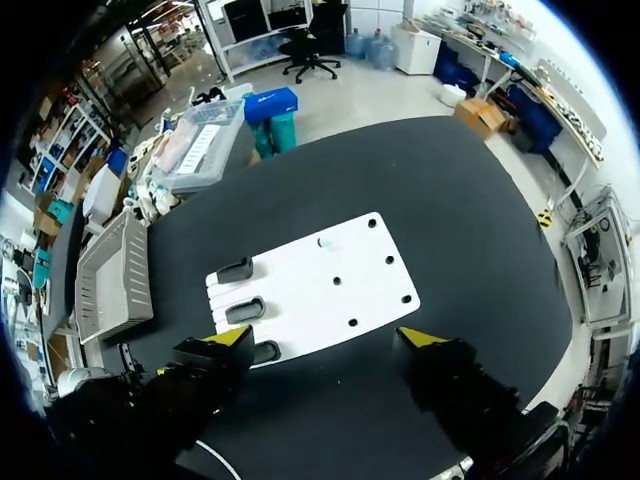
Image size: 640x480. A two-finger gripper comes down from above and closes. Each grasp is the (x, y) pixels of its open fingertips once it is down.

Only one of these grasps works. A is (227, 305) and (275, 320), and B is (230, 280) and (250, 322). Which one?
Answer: A

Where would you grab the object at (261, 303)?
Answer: [[246, 296], [256, 328]]

